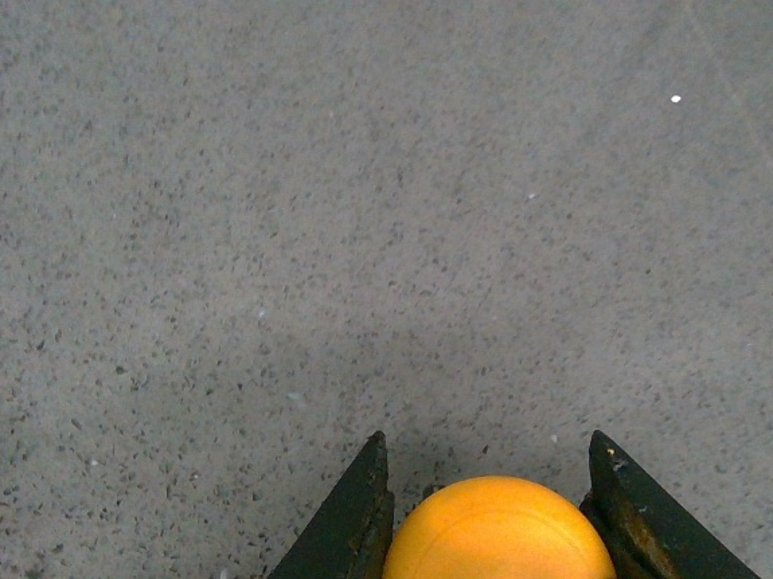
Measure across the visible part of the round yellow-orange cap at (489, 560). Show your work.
Actual size ≈ 3.4 cm
Edge pixels: (386, 560), (609, 560)
Apparent size = 609 − 386 = 223 px
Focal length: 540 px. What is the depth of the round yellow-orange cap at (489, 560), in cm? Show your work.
Distance from the camera = focal length × actual size ÷ apparent size = 540 × 3.4 ÷ 223 = 8.2 cm
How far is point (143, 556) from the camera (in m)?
0.16
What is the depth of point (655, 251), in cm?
25.8
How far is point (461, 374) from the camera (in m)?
0.21
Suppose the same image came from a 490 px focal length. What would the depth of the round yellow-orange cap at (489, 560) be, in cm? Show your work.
Distance from the camera = focal length × actual size ÷ apparent size = 490 × 3.4 ÷ 223 = 7.5 cm
